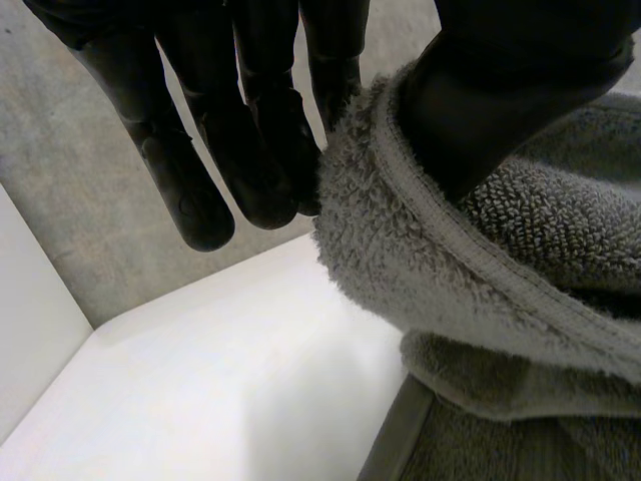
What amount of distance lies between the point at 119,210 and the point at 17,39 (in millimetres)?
287

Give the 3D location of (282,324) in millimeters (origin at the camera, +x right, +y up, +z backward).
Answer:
(-43, -89, -436)

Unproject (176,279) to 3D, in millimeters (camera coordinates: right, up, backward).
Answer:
(-265, -65, -718)

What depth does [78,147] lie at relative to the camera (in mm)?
637

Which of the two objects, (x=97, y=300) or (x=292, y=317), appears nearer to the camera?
(x=292, y=317)

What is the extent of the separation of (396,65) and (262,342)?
0.550m

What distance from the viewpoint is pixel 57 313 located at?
0.615m

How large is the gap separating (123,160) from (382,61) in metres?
0.479

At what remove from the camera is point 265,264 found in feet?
2.170

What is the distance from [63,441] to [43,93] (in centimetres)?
51.9

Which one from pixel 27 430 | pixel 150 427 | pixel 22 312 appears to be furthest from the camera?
pixel 22 312

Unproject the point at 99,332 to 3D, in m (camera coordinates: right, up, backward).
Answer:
(-0.376, -0.150, -0.661)

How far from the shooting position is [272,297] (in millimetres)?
516

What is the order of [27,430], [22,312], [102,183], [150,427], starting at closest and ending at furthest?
[150,427] < [27,430] < [22,312] < [102,183]

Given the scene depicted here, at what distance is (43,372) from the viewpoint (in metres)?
0.527

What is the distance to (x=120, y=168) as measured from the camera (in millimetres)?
656

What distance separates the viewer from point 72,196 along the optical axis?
65.2 cm

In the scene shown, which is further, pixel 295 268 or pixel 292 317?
pixel 295 268

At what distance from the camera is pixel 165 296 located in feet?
2.323

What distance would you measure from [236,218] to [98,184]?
23.4 centimetres

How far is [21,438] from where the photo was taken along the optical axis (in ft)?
1.370

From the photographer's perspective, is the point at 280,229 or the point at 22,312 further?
the point at 280,229

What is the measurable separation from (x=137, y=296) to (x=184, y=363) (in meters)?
0.331
